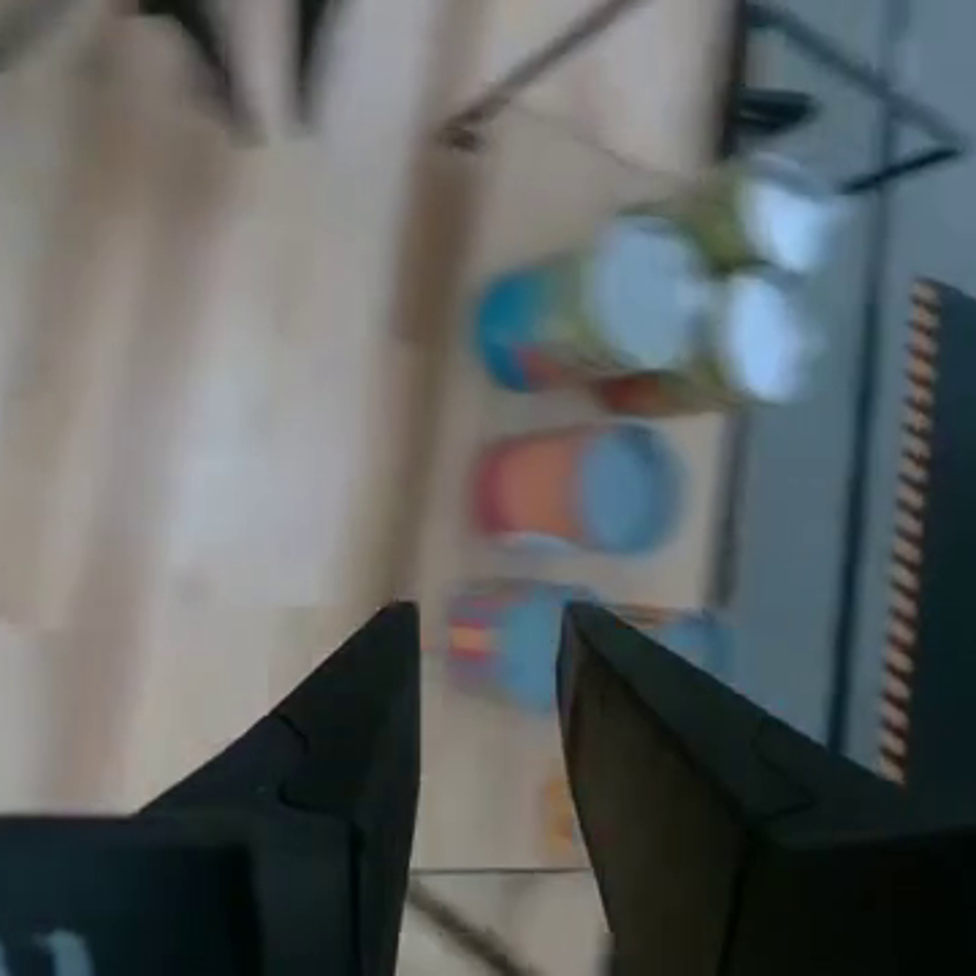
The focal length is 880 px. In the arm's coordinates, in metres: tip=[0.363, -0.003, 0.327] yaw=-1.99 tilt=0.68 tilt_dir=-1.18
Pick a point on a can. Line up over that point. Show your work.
Can: pixel (589, 315)
Where the gripper would land: (78, 610)
Offset right in the picture ≈ 0.182 m
Offset up in the picture ≈ 0.126 m
Picture right, in the arm's axes = (cos(yaw), sin(yaw)) = (cos(-1.99), sin(-1.99)) = (-0.407, -0.913)
Picture up, in the arm's axes = (-sin(yaw), cos(yaw)) = (0.913, -0.407)
Move = offset right * picture right + offset up * picture up = 0.182 * (-0.407, -0.913) + 0.126 * (0.913, -0.407) = (0.041, -0.217) m
Target = tip + move = (0.363, -0.003) + (0.041, -0.217) = (0.404, -0.220) m
Length of the move = sqrt(0.041^2 + (-0.217)^2) = 0.221 m
Lined up already (within 0.02 m)? 0.221 >= 0.02, so no
